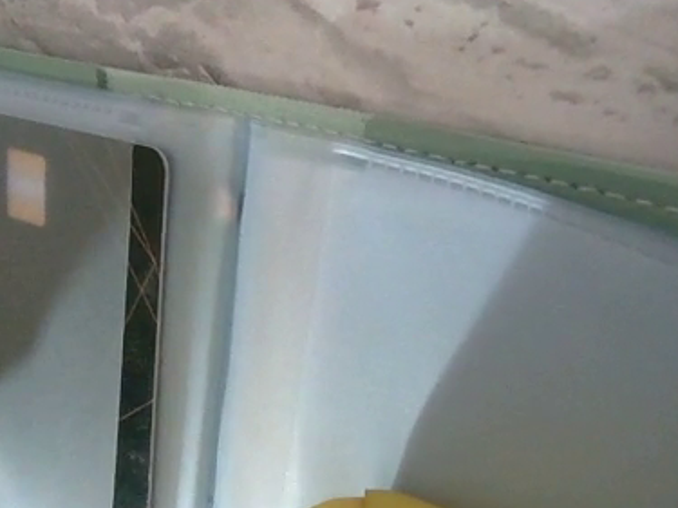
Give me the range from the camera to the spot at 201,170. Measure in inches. The camera is 4 inches from the spot at 201,170.
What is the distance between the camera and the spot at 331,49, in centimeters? That's 9 centimeters.
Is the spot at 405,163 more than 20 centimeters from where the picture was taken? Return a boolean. False
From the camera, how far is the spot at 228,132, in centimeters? Approximately 10 centimeters.
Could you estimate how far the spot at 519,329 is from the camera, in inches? Maybe 3 inches.
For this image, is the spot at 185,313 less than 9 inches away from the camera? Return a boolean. True
